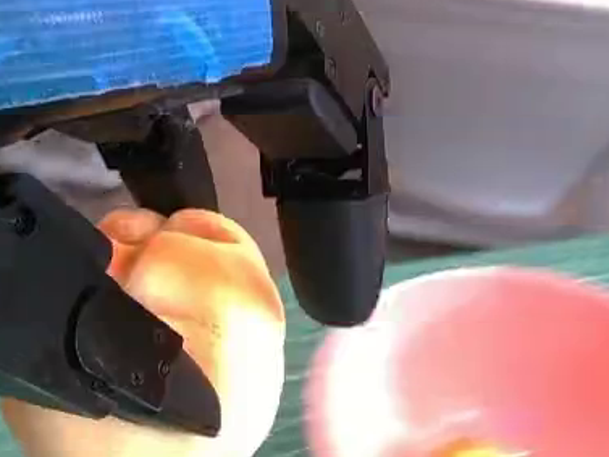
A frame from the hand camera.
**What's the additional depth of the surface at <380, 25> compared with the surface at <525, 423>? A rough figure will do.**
around 59 cm

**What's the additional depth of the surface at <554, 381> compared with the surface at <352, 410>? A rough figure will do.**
around 6 cm

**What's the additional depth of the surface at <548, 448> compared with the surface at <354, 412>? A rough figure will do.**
around 6 cm

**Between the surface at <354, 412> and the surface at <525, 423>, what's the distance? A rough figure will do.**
around 12 cm

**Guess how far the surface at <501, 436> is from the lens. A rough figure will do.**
around 33 cm

